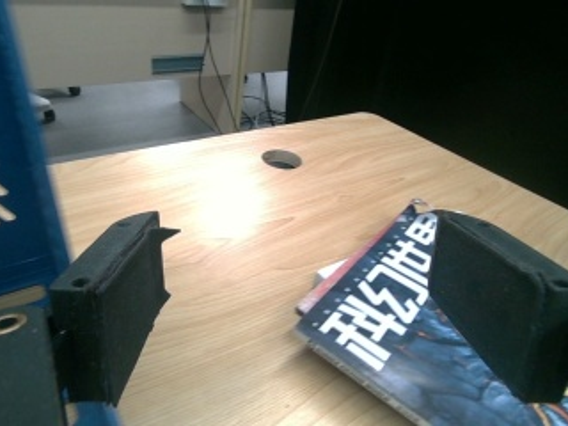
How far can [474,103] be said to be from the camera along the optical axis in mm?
1270

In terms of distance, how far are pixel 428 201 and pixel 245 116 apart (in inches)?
65.02

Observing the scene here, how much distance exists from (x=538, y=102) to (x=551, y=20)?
0.665 feet

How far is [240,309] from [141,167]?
216mm

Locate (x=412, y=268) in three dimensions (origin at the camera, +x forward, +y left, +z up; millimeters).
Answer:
(291, -94, -41)

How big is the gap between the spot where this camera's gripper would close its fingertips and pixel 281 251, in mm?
222

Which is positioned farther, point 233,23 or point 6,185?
point 233,23

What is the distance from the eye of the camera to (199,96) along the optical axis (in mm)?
1859

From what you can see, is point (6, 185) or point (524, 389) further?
point (6, 185)

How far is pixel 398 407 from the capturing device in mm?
204

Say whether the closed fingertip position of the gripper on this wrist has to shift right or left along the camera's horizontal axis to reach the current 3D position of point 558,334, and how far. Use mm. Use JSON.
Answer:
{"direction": "right", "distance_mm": 45}

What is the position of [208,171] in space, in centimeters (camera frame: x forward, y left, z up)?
(42.3, 8.4, 4.6)

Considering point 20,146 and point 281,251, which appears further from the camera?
point 281,251

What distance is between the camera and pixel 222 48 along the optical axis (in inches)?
58.95

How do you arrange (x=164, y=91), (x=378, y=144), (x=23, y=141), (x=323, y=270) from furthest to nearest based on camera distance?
1. (x=164, y=91)
2. (x=378, y=144)
3. (x=323, y=270)
4. (x=23, y=141)

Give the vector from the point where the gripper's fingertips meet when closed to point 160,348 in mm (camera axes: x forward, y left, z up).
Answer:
(124, 80, -80)

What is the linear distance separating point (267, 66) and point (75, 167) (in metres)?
1.417

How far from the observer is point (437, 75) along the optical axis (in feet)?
4.497

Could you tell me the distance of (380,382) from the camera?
0.210 meters

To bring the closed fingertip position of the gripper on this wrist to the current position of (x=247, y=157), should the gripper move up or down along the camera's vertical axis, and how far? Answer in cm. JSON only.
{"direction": "up", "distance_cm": 7.4}

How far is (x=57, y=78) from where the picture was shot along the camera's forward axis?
122.0 cm

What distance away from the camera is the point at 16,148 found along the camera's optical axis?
0.673 feet

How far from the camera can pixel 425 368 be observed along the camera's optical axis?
8.74 inches

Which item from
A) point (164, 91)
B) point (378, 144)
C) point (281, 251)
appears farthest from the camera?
point (164, 91)

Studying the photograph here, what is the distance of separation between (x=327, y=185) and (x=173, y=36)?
1.189 m

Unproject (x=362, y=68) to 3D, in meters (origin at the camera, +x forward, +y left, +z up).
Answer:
(1.553, -0.312, 0.577)

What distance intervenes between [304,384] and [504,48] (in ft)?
4.124
